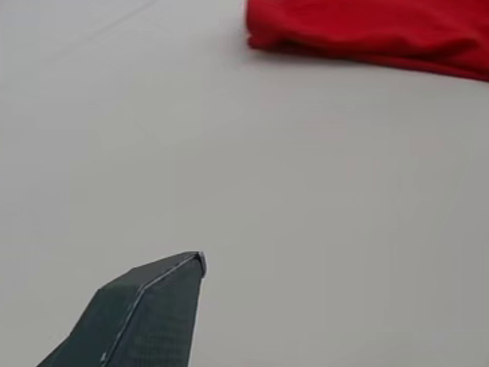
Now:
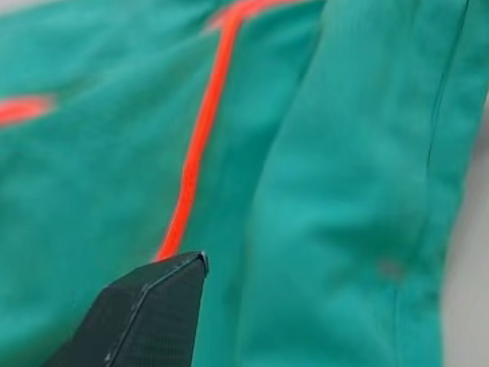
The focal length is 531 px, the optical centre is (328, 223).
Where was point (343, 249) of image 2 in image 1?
hidden
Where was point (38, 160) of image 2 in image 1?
out of view
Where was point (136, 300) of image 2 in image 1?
on the gripper
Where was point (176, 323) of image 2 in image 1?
on the gripper
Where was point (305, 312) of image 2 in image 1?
out of view
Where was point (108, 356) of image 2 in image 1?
on the gripper
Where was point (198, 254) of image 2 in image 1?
on the gripper
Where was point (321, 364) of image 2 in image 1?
out of view
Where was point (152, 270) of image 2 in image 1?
on the gripper
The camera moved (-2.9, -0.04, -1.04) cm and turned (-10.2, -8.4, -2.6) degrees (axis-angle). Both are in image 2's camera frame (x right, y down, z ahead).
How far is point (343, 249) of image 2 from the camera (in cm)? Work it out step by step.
In image 1: hidden, so can't triangulate
Depth by eye ≈ 15.6 cm
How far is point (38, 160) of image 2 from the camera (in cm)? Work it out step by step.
In image 1: out of view, so can't triangulate
Depth by eye ≈ 20.3 cm
